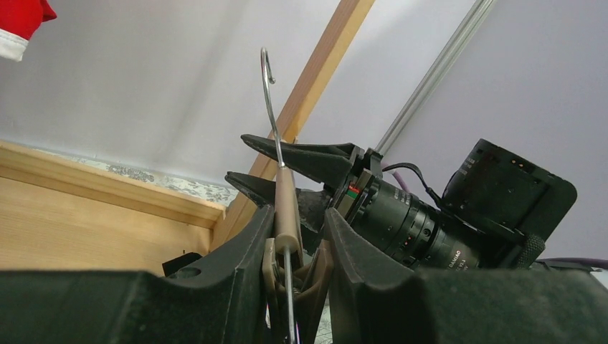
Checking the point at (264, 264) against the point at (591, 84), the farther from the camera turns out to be the point at (591, 84).
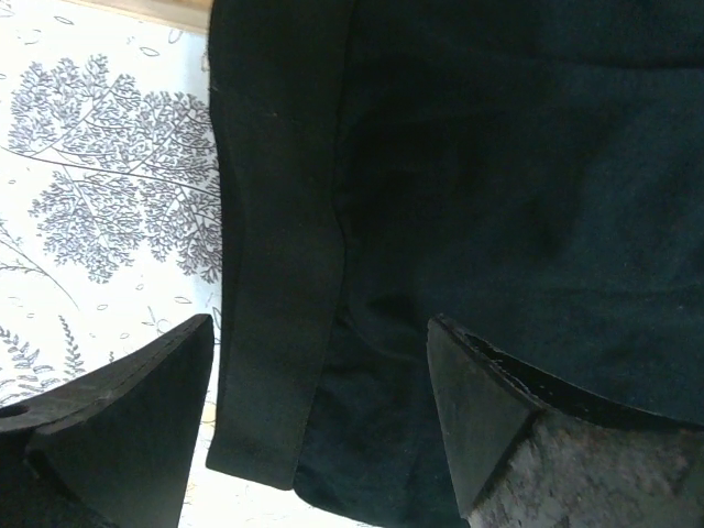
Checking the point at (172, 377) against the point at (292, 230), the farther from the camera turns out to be the point at (292, 230).
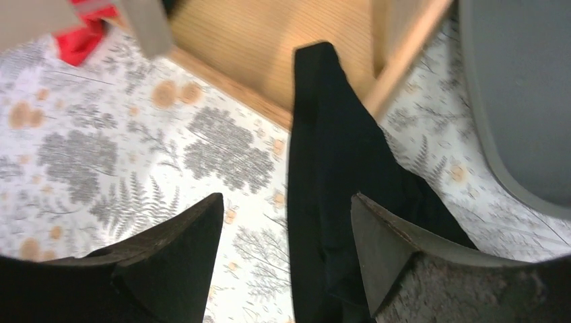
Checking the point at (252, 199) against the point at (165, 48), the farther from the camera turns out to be the point at (252, 199).
